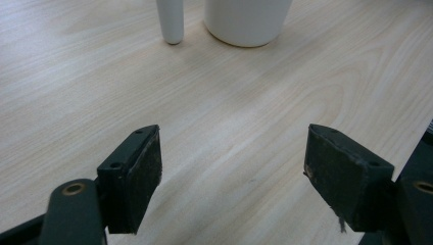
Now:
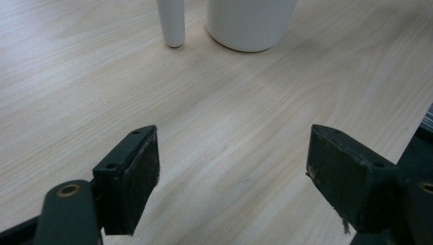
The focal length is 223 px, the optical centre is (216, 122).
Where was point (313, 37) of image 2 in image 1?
[319, 37]
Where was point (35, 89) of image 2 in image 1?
[40, 85]
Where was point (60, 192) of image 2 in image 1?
[65, 191]
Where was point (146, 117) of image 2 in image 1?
[151, 116]
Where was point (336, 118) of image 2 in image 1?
[342, 120]
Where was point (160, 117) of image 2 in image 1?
[165, 116]
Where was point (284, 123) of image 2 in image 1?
[290, 123]
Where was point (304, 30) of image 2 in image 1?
[311, 30]
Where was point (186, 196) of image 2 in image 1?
[190, 195]
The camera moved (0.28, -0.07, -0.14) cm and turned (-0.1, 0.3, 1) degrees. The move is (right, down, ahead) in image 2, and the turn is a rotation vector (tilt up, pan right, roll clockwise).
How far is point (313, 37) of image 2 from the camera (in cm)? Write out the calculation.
Match in image 1: (319, 37)
Lens distortion: small
Without the rotation = (319, 37) rotated by (0.1, -0.3, -1) degrees = (316, 35)
Disparity in x = 316 - 313 = 3 px, too small to triangulate
Depth ≈ 21.0 cm
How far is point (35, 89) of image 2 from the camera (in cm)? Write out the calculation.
Match in image 1: (40, 85)
Lens distortion: small
Without the rotation = (40, 85) rotated by (0.1, -0.3, -1) degrees = (37, 88)
Disparity in x = 37 - 35 = 2 px, too small to triangulate
Depth ≈ 15.1 cm
